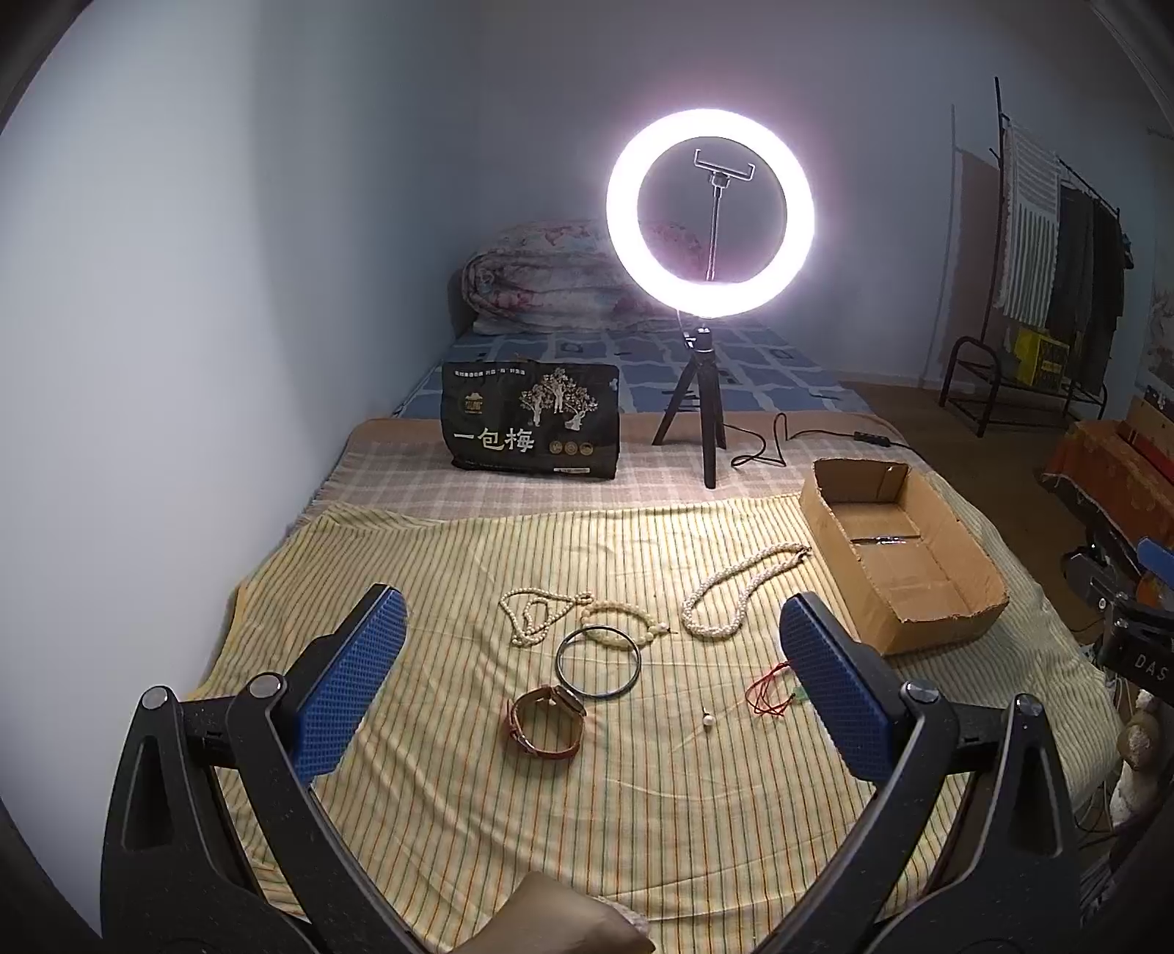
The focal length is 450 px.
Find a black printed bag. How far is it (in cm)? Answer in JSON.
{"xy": [507, 415], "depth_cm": 57.6}
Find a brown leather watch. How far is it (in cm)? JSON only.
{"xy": [556, 697], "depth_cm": 30.5}
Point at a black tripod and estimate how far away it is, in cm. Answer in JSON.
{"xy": [703, 365], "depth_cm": 56.1}
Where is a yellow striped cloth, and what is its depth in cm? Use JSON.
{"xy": [690, 826], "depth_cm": 22.5}
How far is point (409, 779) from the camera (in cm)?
25.0
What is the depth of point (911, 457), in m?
0.629
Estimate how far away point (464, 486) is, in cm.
57.1
